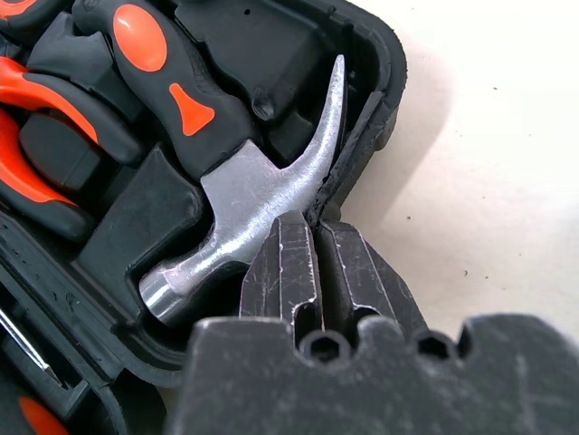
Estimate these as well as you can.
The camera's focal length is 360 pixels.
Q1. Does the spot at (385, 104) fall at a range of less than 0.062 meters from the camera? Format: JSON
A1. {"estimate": false}

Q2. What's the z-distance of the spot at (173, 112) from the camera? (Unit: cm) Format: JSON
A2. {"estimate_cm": 13.2}

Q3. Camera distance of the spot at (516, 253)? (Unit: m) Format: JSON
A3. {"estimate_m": 0.112}

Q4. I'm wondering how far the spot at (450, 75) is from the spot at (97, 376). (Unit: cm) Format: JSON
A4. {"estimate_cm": 15.8}

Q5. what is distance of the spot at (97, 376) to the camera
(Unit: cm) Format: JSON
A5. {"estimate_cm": 11.4}

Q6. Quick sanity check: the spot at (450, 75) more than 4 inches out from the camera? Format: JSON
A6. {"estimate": true}

